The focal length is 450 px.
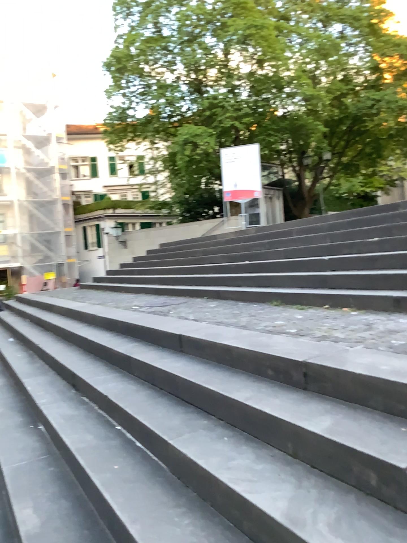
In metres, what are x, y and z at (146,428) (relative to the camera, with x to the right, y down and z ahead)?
(-0.30, 0.86, 2.36)

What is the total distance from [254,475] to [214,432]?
1.50ft

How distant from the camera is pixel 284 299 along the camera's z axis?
4.53 meters

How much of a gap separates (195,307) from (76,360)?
4.23ft

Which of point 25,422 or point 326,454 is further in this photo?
point 25,422

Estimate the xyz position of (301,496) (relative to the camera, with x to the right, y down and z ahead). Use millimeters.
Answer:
(330, 774, 1502)

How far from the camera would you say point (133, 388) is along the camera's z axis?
3025 millimetres

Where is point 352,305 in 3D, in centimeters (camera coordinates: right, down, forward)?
(128, 34, 385)

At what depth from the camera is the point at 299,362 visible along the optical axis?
7.15 ft

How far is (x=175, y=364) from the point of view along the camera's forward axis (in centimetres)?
305

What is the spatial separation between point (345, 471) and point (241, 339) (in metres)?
1.33

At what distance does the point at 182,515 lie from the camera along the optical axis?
1.72 metres

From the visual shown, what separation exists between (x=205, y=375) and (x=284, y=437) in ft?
2.94

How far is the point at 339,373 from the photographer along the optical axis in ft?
6.51

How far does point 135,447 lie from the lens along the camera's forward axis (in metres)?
2.39

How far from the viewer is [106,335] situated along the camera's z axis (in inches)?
174

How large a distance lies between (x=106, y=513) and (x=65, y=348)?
9.87 ft

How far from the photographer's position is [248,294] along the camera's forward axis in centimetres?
495

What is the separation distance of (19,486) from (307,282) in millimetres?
3295
